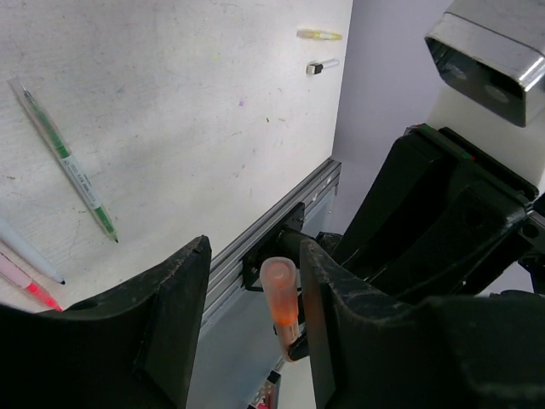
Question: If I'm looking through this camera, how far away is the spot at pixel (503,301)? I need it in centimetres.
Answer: 3.4cm.

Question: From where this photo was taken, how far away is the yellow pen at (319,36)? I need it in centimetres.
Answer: 49.9cm.

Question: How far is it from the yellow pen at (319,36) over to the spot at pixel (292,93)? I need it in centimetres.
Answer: 9.9cm.

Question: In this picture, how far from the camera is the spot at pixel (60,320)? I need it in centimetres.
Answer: 4.6cm.

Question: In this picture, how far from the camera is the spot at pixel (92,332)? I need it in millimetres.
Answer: 54mm.

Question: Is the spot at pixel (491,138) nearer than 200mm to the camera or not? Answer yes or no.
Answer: Yes.

